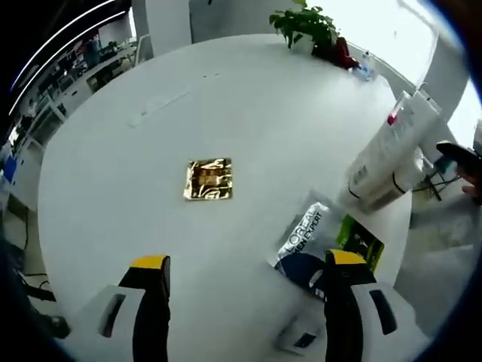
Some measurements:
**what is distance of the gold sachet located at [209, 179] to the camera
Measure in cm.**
21.4cm

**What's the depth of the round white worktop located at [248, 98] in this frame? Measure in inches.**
12.4in

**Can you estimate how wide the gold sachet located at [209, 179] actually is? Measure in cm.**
6.5cm

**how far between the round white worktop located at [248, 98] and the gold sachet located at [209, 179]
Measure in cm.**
21.3cm

